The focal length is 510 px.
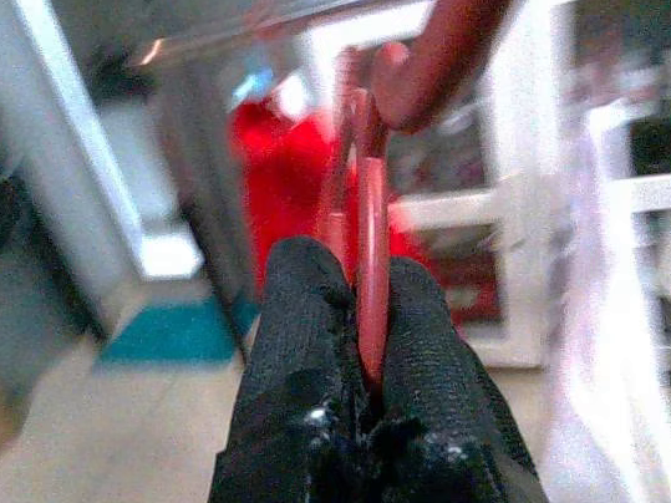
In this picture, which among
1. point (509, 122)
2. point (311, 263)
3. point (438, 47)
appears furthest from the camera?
point (509, 122)

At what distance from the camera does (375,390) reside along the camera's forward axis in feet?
0.215

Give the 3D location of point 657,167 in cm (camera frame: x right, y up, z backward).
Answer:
(54.2, 14.2, -86.8)

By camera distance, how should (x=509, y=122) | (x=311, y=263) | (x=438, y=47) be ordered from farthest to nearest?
(x=509, y=122)
(x=311, y=263)
(x=438, y=47)

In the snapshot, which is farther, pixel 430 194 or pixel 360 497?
pixel 430 194

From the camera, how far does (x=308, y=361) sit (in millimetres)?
61

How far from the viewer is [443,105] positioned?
62 millimetres

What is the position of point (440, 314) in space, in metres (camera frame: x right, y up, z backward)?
(0.015, -0.009, -0.073)

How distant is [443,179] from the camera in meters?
0.969

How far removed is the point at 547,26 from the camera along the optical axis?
79.4cm

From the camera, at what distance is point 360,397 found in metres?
0.063

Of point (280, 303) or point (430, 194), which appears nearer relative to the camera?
point (280, 303)

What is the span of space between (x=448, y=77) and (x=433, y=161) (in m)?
0.923

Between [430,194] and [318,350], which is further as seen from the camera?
[430,194]

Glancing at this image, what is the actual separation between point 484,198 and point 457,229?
0.278 feet

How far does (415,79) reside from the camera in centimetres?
6.0

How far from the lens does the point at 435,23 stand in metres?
0.057

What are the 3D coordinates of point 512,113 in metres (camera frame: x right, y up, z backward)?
(0.303, 0.237, -0.873)

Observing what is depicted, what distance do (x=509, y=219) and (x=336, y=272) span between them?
0.954 meters

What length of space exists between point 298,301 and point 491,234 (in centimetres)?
97.9

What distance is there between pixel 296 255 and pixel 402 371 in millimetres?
28

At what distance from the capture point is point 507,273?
103.6cm
